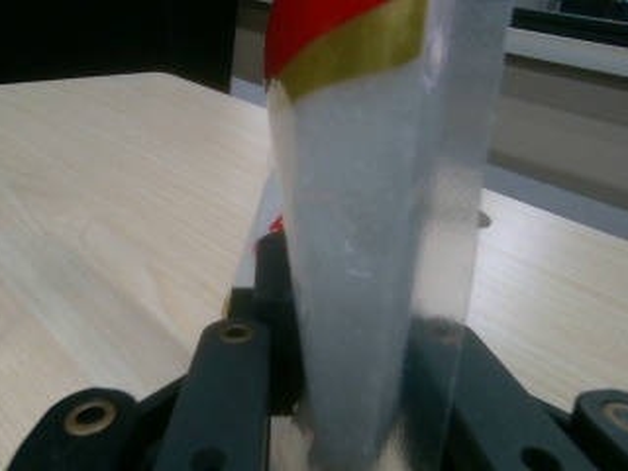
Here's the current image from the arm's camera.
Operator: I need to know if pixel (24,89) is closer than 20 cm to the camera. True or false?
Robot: false
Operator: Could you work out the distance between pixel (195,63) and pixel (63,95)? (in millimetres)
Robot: Around 883 mm, point to point.
